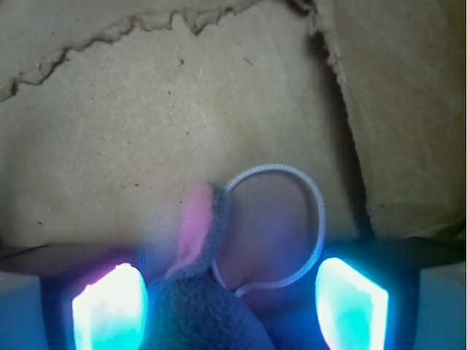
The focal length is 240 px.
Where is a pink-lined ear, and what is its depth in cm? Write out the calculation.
Position in the image: (198, 216)
Edge pixels: (184, 267), (206, 184)
Apparent size = √((206 - 184)² + (267 - 184)²) = 86 px
Actual size ≈ 2.5 cm
Distance from the camera = focal length · actual size / apparent size = 240 · 2.5 / 86 = 7.0 cm
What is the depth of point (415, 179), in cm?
7.0
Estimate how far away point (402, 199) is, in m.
0.071
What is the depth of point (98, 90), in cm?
6.8
